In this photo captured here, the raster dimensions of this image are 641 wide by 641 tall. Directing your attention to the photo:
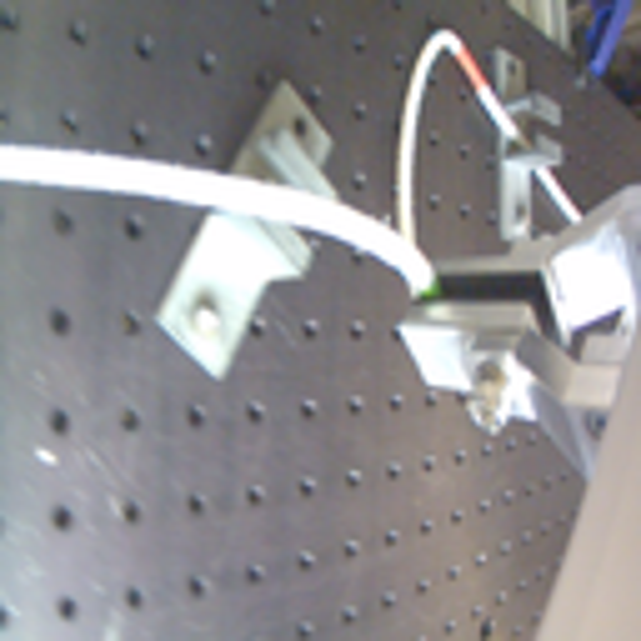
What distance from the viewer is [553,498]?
33.2 cm

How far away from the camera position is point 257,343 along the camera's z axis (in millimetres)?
202

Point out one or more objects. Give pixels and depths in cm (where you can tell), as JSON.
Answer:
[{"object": "cord", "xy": [227, 187]}, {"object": "narrower clip", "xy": [513, 182], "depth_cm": 29.4}]

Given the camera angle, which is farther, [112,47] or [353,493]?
[353,493]

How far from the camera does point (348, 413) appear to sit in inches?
8.93

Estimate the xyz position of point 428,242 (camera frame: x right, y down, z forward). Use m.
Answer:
(0.056, -0.029, 0.256)

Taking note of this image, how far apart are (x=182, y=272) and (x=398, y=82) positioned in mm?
131

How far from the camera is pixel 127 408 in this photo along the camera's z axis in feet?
0.565

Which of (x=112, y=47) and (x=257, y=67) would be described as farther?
(x=257, y=67)

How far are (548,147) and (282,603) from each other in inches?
9.08

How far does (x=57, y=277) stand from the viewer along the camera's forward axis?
0.158 m

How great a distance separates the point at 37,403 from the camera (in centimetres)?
15.4

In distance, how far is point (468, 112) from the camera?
0.276 m

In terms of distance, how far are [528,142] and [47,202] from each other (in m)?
0.276

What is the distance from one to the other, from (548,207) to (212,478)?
10.10 inches

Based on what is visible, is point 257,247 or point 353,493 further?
point 353,493

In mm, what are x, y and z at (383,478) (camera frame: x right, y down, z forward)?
(31, 55, 239)

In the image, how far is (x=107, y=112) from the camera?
0.547 ft
